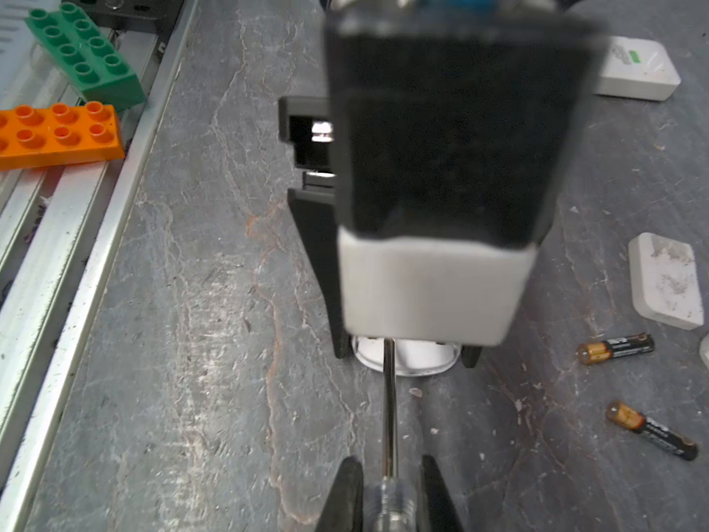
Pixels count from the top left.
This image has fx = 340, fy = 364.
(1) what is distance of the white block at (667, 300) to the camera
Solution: Around 203 millimetres.
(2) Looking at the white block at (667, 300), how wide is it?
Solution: Approximately 42 millimetres.
